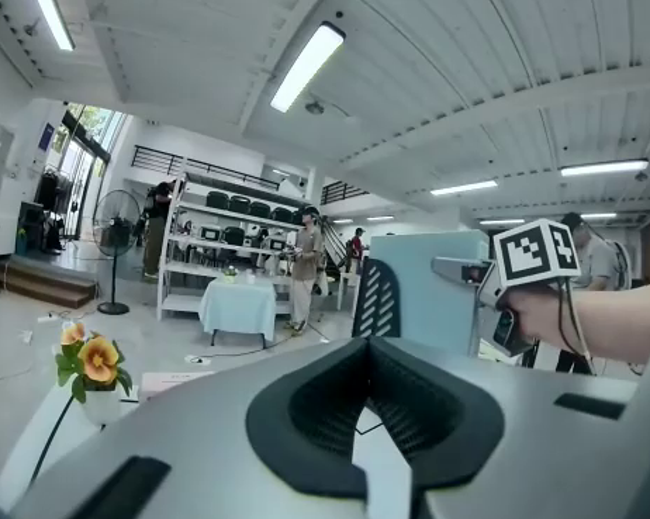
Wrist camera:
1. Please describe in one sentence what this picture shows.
The picture shows a wide-angle view past dark gripper fingers into a bright, white indoor workspace with several people, a shelving unit, a cloth-covered table, a standing fan and a potted flower, while a hand at the right holds a device bearing a black-and-white marker cube.
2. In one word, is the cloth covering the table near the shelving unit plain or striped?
Plain
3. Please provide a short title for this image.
Gripper View of a Busy Workspace
4. From the camera, how far is pixel (270, 149) (feet)? Round it.
11 feet
